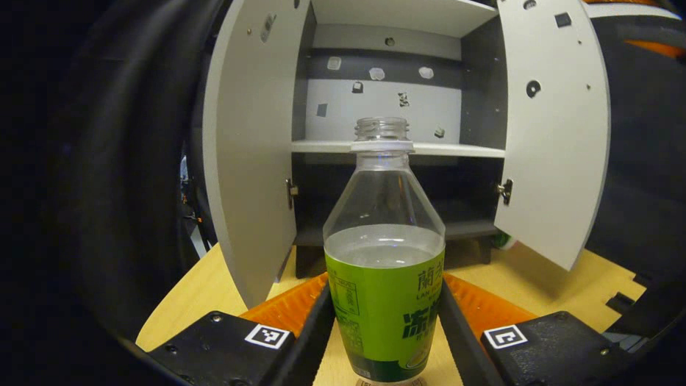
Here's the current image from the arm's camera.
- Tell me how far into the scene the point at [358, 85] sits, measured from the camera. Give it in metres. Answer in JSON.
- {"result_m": 0.607}
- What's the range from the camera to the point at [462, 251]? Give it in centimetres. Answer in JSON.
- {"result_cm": 56.4}
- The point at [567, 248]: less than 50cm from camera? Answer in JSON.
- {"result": true}
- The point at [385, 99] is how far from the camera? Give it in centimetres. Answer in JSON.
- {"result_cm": 61.9}
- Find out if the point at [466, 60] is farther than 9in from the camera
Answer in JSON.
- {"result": true}
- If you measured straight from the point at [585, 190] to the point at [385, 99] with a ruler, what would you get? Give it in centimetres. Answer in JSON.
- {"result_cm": 56.8}
